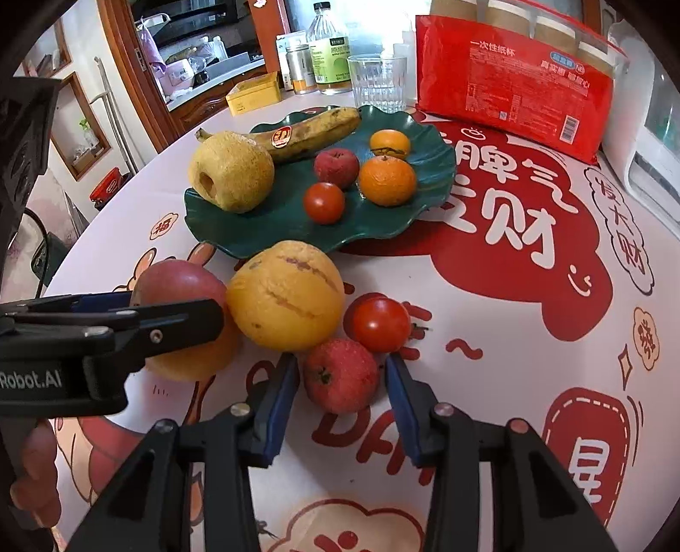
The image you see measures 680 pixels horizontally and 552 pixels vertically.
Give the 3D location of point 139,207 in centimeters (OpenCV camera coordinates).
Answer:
(-27.3, -9.8, 27.4)

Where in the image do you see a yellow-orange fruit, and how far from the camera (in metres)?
[286,296], 0.098 metres

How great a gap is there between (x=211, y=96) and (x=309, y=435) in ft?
5.074

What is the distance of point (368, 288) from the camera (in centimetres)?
15.3

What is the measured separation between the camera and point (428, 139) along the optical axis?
0.691 feet

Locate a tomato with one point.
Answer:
(381, 324)

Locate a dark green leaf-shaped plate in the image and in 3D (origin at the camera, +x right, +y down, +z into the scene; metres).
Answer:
(253, 235), at (-0.061, -0.029, 0.178)

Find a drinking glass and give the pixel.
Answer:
[376, 81]

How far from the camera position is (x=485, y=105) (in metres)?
0.244

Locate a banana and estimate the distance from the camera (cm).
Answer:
(314, 128), 20.7 cm

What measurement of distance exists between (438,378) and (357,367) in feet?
0.157

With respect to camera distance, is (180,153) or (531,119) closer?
(531,119)

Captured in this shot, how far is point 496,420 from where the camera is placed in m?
0.099

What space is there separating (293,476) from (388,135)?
249 mm

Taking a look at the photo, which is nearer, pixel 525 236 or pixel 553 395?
pixel 553 395

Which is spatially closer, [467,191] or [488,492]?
[488,492]

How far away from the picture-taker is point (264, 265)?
0.106 m

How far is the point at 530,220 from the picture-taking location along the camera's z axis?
170 millimetres

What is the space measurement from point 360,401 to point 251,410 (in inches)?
1.77

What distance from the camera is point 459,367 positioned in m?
0.119

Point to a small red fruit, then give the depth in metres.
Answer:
(340, 375), 0.098 metres

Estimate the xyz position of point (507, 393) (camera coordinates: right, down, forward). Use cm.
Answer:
(8.7, 5.9, 10.5)

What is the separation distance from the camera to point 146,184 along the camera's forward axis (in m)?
0.316
